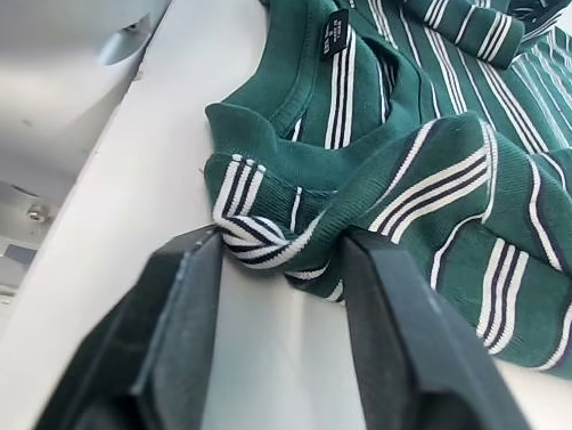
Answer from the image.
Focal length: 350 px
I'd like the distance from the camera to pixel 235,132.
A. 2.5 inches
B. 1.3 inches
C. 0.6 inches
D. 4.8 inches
D.
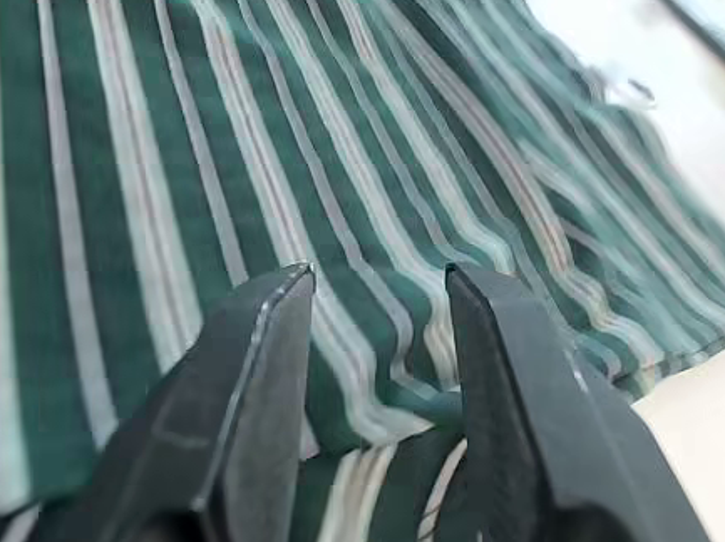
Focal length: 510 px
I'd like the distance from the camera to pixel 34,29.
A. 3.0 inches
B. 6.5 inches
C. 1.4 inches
B.
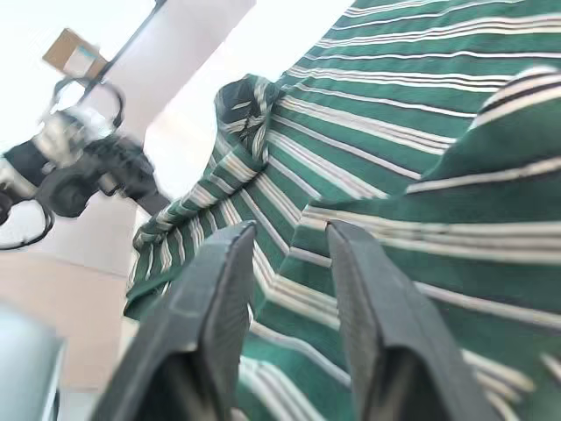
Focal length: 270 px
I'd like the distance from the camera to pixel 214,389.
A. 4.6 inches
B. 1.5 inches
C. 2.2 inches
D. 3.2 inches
C.
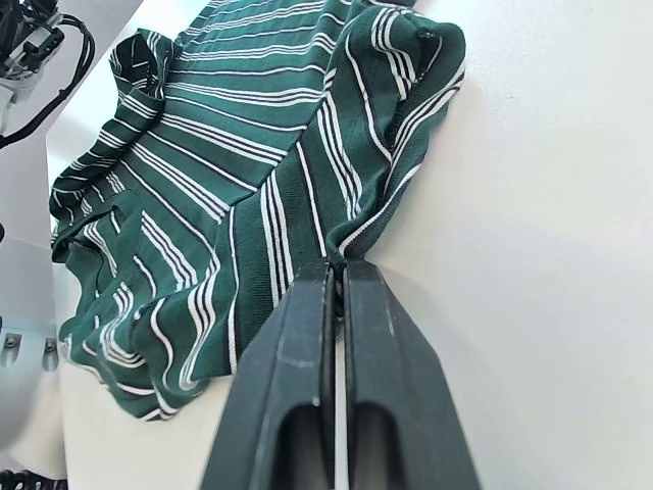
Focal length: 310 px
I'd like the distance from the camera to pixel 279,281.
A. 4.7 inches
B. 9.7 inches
A.
